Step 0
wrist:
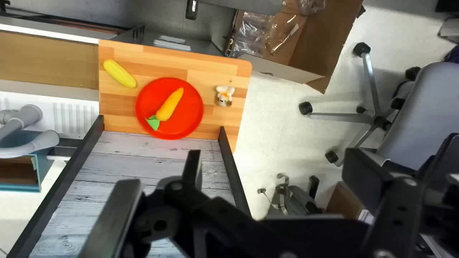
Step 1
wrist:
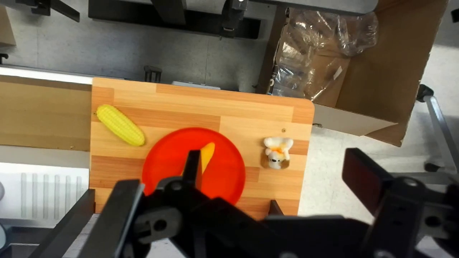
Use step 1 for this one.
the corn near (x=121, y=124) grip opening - 3.4 centimetres
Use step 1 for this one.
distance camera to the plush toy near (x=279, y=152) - 44.8 centimetres
